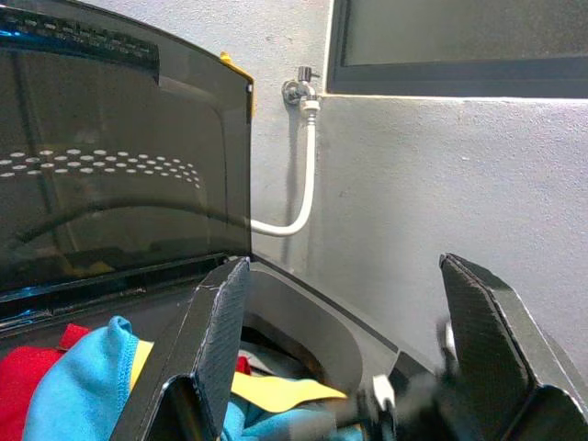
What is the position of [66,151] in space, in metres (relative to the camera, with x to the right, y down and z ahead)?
(-0.248, -0.072, 0.397)

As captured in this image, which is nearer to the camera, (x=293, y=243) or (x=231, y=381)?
(x=231, y=381)

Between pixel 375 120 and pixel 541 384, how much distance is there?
2.589 feet

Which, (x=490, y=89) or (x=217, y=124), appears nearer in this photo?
(x=217, y=124)

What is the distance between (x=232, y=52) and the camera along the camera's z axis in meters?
0.717

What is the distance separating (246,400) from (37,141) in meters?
0.327

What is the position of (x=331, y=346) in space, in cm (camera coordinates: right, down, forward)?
(4.1, 15.7, 45.1)

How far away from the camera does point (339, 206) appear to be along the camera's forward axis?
89.9cm

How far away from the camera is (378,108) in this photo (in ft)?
2.615

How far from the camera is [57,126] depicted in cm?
38.5

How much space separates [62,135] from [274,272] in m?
0.317

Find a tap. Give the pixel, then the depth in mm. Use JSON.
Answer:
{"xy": [299, 89], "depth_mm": 800}

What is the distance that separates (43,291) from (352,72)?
0.726m

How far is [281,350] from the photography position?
51.7cm

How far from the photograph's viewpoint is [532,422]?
67 millimetres

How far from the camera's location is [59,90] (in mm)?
378

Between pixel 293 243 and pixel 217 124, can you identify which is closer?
pixel 217 124

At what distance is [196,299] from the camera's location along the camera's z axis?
3.44 inches
